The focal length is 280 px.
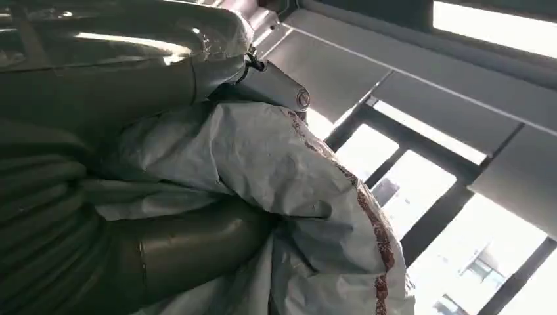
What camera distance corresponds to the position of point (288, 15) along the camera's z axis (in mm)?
3745

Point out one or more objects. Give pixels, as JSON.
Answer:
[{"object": "crumpled parcel", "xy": [289, 171]}]
